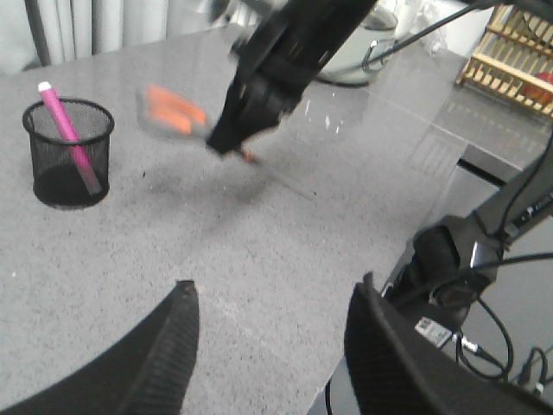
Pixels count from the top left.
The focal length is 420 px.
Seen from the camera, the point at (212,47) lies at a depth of 93.2 centimetres.
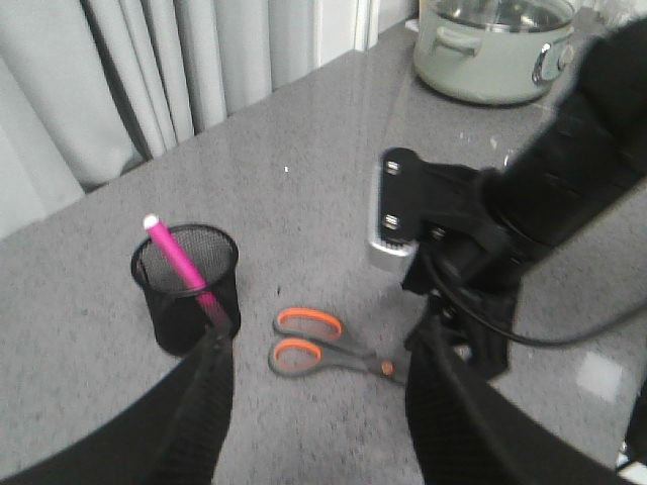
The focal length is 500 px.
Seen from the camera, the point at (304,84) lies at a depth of 88.6 centimetres.
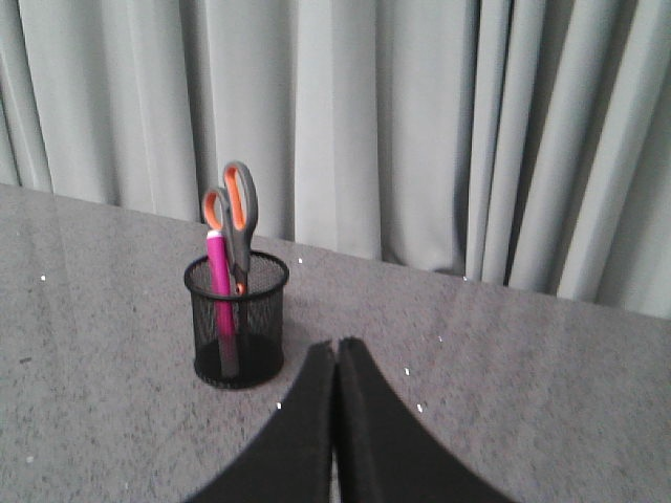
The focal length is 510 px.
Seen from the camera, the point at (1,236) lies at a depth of 68.6 centimetres.
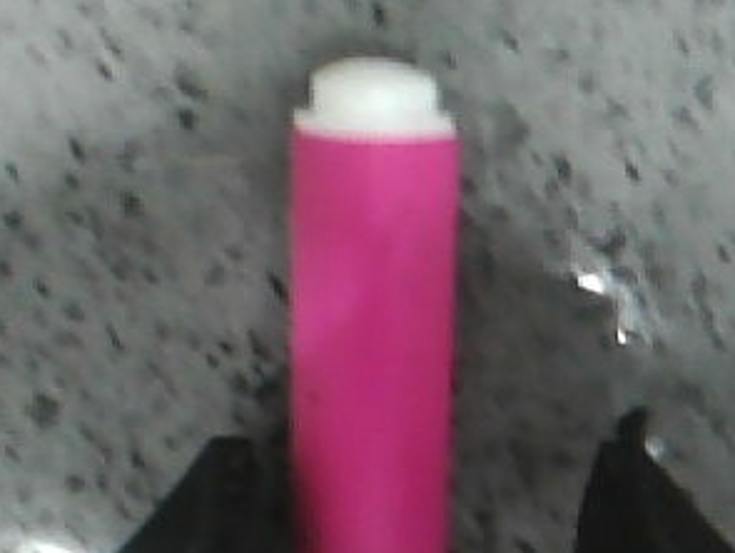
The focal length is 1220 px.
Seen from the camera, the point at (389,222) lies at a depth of 10.5 centimetres.
